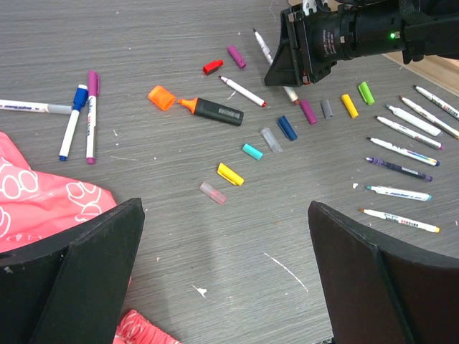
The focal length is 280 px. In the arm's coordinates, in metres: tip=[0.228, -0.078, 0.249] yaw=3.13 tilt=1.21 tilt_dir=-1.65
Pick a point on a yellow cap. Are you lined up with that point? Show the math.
Yellow cap: at (224, 170)
Going straight down, the gripper lands at: (195, 241)
Error right in the image ≈ 0.035 m
Error up in the image ≈ 0.099 m
Image right, in the arm's axes = (cos(yaw), sin(yaw)) = (cos(3.13), sin(3.13)) = (-1.000, 0.012)
Image up, in the arm's axes = (-sin(yaw), cos(yaw)) = (-0.012, -1.000)
Move = error right × image right + error up × image up = 0.035 × (-1.000, 0.012) + 0.099 × (-0.012, -1.000) = (-0.036, -0.099) m
Goal = tip + move = (0.228, -0.078) + (-0.036, -0.099) = (0.192, -0.177) m
Length of the move = √((-0.036)² + (-0.099)²) = 0.105 m
Lined up (within 0.02 m)? 0.105 ≥ 0.02, so no
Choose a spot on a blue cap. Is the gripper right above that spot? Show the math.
Blue cap: at (282, 122)
Going straight down, the gripper lands at: (195, 241)
Error right in the image ≈ 0.126 m
Error up in the image ≈ 0.183 m
Image right, in the arm's axes = (cos(yaw), sin(yaw)) = (cos(3.13), sin(3.13)) = (-1.000, 0.012)
Image up, in the arm's axes = (-sin(yaw), cos(yaw)) = (-0.012, -1.000)
Move = error right × image right + error up × image up = 0.126 × (-1.000, 0.012) + 0.183 × (-0.012, -1.000) = (-0.128, -0.181) m
Goal = tip + move = (0.228, -0.078) + (-0.128, -0.181) = (0.100, -0.259) m
Length of the move = √((-0.128)² + (-0.181)²) = 0.222 m
Lined up (within 0.02 m)? 0.222 ≥ 0.02, so no
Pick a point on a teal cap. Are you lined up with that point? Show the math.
Teal cap: at (247, 148)
Going straight down, the gripper lands at: (195, 241)
Error right in the image ≈ 0.069 m
Error up in the image ≈ 0.135 m
Image right, in the arm's axes = (cos(yaw), sin(yaw)) = (cos(3.13), sin(3.13)) = (-1.000, 0.012)
Image up, in the arm's axes = (-sin(yaw), cos(yaw)) = (-0.012, -1.000)
Move = error right × image right + error up × image up = 0.069 × (-1.000, 0.012) + 0.135 × (-0.012, -1.000) = (-0.071, -0.134) m
Goal = tip + move = (0.228, -0.078) + (-0.071, -0.134) = (0.157, -0.212) m
Length of the move = √((-0.071)² + (-0.134)²) = 0.152 m
Lined up (within 0.02 m)? 0.152 ≥ 0.02, so no
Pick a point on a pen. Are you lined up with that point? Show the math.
Pen: at (93, 77)
Going straight down, the gripper lands at: (195, 241)
Error right in the image ≈ -0.158 m
Error up in the image ≈ 0.227 m
Image right, in the arm's axes = (cos(yaw), sin(yaw)) = (cos(3.13), sin(3.13)) = (-1.000, 0.012)
Image up, in the arm's axes = (-sin(yaw), cos(yaw)) = (-0.012, -1.000)
Move = error right × image right + error up × image up = -0.158 × (-1.000, 0.012) + 0.227 × (-0.012, -1.000) = (0.155, -0.229) m
Goal = tip + move = (0.228, -0.078) + (0.155, -0.229) = (0.383, -0.307) m
Length of the move = √(0.155² + (-0.229)²) = 0.277 m
Lined up (within 0.02 m)? 0.277 ≥ 0.02, so no
